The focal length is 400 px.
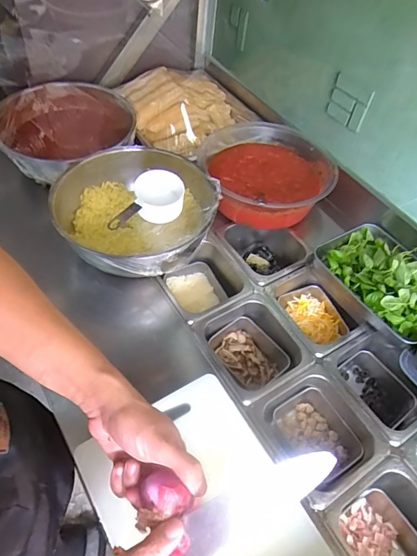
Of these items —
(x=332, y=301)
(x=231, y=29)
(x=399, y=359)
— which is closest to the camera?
(x=399, y=359)

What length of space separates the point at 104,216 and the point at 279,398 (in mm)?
508

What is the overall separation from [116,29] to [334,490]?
131.7 cm

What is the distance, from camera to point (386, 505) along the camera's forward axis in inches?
25.30

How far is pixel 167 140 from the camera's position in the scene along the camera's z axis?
0.985 meters

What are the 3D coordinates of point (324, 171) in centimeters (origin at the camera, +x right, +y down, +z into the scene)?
(26.4, -24.1, 91.8)

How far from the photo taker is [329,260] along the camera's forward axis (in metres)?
0.795

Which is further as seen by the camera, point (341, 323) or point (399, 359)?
point (341, 323)

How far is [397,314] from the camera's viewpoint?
731mm

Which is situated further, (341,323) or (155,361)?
(341,323)

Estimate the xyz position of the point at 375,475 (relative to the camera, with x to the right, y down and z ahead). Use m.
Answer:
(0.250, 0.295, 0.599)

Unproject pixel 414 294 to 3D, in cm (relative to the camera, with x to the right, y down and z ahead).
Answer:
(38.6, 3.0, 75.6)

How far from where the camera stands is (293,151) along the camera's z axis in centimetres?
99.3

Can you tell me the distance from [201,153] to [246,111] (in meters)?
0.221

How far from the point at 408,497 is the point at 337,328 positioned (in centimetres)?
31.8

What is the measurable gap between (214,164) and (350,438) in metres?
0.631

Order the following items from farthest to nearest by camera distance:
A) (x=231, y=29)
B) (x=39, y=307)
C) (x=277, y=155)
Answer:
1. (x=231, y=29)
2. (x=277, y=155)
3. (x=39, y=307)

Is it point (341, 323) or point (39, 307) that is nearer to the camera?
point (39, 307)

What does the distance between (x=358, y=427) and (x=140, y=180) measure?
58.8 cm

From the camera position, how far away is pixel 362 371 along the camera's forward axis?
815mm

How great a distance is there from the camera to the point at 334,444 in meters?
0.701

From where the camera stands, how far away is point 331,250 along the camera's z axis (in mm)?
819

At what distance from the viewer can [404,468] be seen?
23.93 inches
